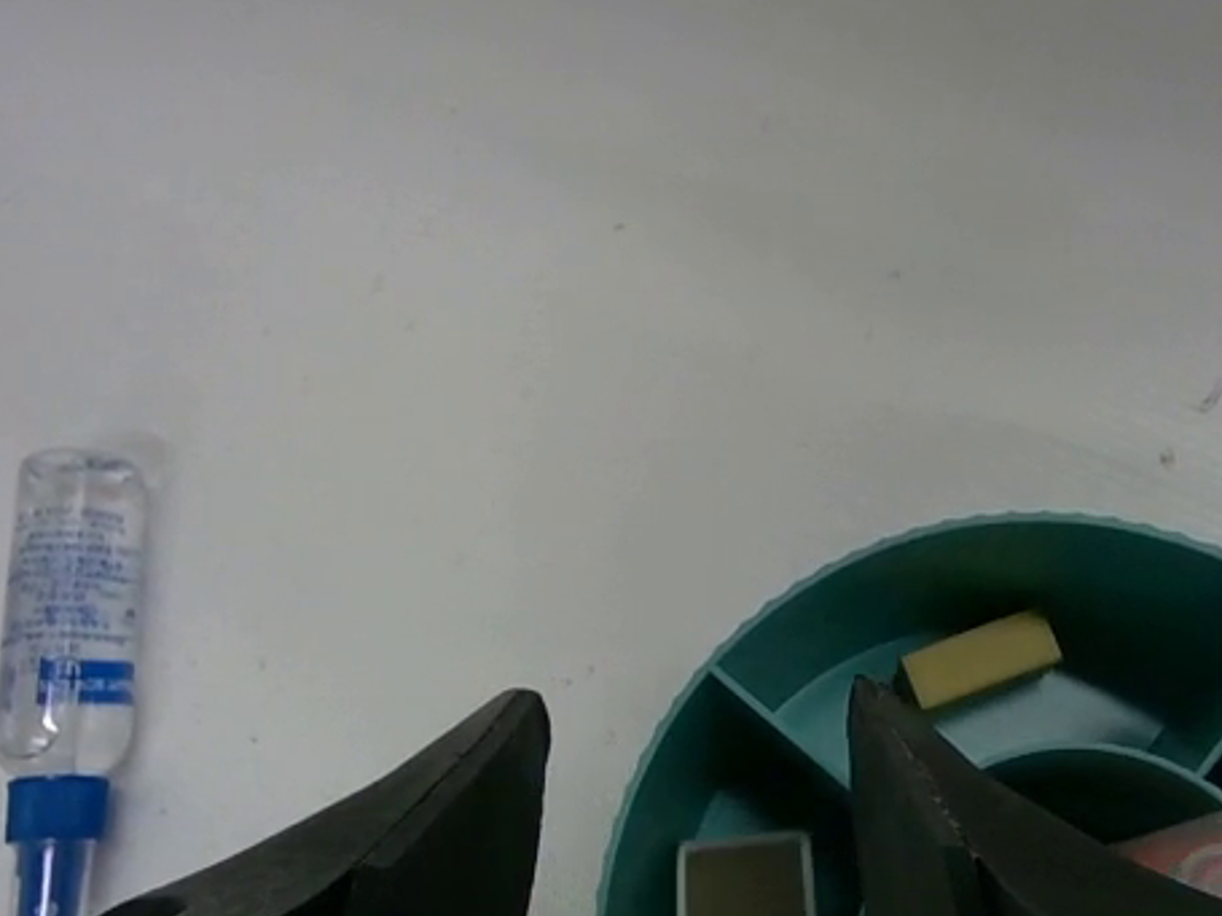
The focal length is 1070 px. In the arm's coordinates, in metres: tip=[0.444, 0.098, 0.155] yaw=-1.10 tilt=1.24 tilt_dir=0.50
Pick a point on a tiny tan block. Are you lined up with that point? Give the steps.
Tiny tan block: pixel (1005, 648)
Spot straight below the gripper: (743, 790)
Offset right in the image ~ 0.055 m
Offset up in the image ~ 0.028 m
Image right, in the arm's axes = (cos(yaw), sin(yaw)) = (cos(-1.10), sin(-1.10)) = (0.454, -0.891)
Image up, in the arm's axes = (-sin(yaw), cos(yaw)) = (0.891, 0.454)
Move = offset right * image right + offset up * image up = 0.055 * (0.454, -0.891) + 0.028 * (0.891, 0.454) = (0.050, -0.036) m
New position = tip + move = (0.444, 0.098) + (0.050, -0.036) = (0.494, 0.062) m
Distance to move = sqrt(0.050**2 + (-0.036)**2) = 0.062 m
Lined up (within 0.02 m)? 0.062 >= 0.02, so no
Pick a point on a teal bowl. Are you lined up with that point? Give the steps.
Teal bowl: pixel (1166, 621)
Spot straight below the gripper: (743, 790)
Offset right in the image ~ 0.084 m
Offset up in the image ~ 0.028 m
Image right, in the arm's axes = (cos(yaw), sin(yaw)) = (cos(-1.10), sin(-1.10)) = (0.454, -0.891)
Image up, in the arm's axes = (-sin(yaw), cos(yaw)) = (0.891, 0.454)
Move = offset right * image right + offset up * image up = 0.084 * (0.454, -0.891) + 0.028 * (0.891, 0.454) = (0.063, -0.062) m
New position = tip + move = (0.444, 0.098) + (0.063, -0.062) = (0.507, 0.036) m
Distance to move = sqrt(0.063**2 + (-0.062)**2) = 0.088 m
Lined up (within 0.02 m)? 0.088 >= 0.02, so no
